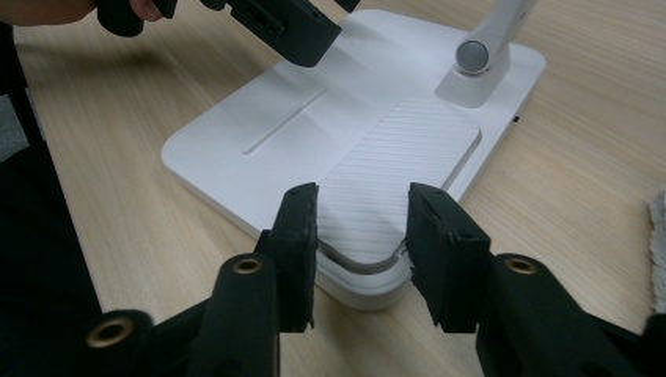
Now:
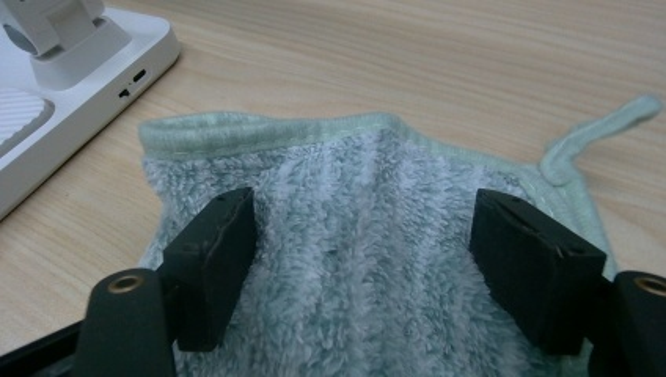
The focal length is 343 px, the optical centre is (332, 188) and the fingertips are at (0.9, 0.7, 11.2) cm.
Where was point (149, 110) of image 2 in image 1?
[537, 128]
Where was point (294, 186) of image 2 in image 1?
out of view
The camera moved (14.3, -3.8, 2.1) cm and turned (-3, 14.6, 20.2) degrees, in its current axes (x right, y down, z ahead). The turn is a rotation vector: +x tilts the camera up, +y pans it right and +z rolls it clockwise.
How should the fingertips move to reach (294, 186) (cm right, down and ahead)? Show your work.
In image 1: out of view, so can't triangulate
Estimated depth ~ 11.9 cm
Right of the camera = (x - centre x) * depth / focal length = (294 - 332) * 11.9 / 343 = -1.3 cm
Down from the camera = (y - centre y) * depth / focal length = (186 - 188) * 11.9 / 343 = -0.1 cm
From the fingertips = (right, down, depth) - fingertips = (-1.3, -0.1, 11.9) - (0.9, 0.7, 11.2) = (-2.2, -0.8, 0.7) cm
Would closing now pinch that exact spot? maybe
